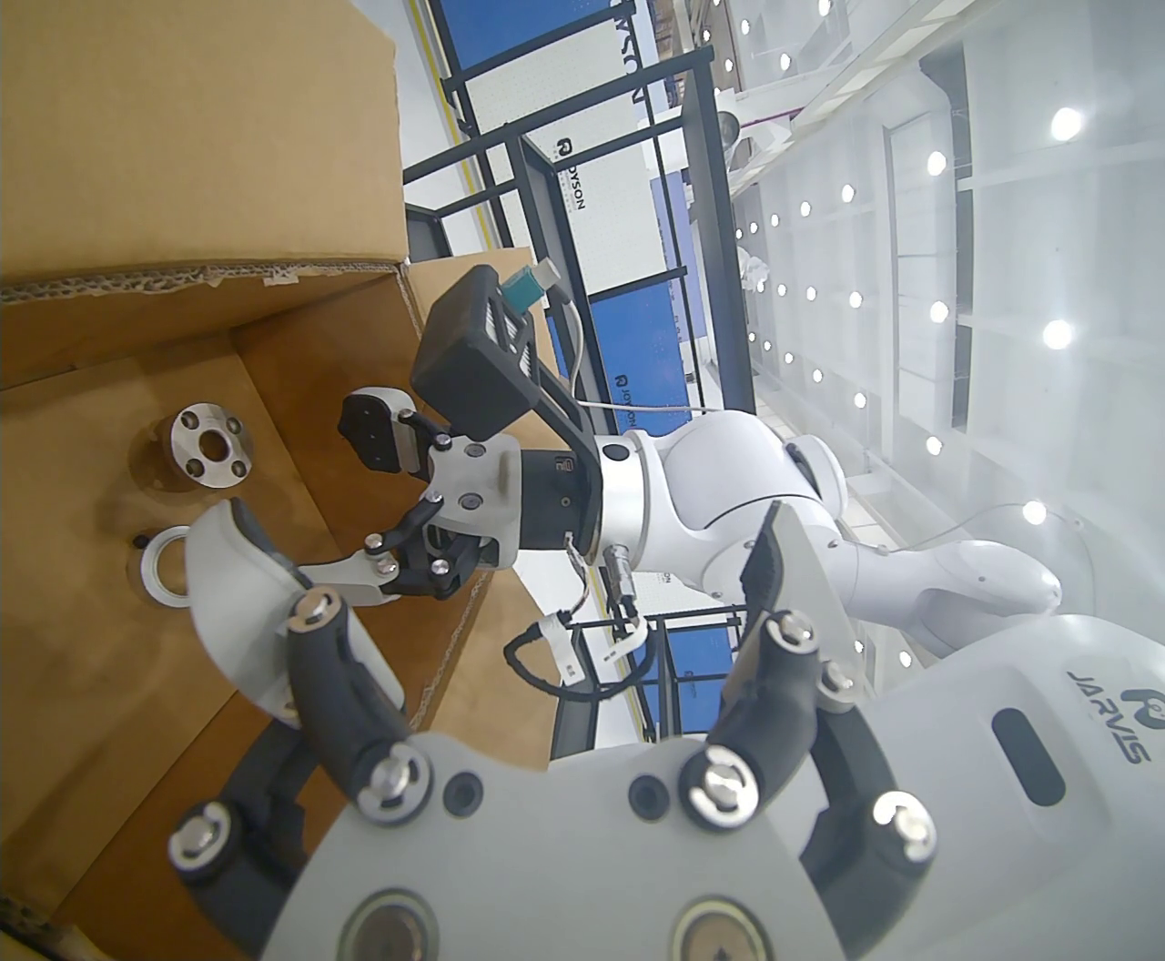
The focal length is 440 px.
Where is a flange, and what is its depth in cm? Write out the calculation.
Position in the image: (202, 446)
Opposite edges: (196, 403), (217, 490)
Size in pixels = sqrt((217 - 196)^2 + (490 - 403)^2) = 89 px
True size: about 5.6 cm
Depth = focal length * true size / size in pixels = 440 * 5.6 / 89 = 27.7 cm
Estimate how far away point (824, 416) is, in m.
5.773
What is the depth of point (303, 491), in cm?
36.6
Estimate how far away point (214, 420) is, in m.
0.272
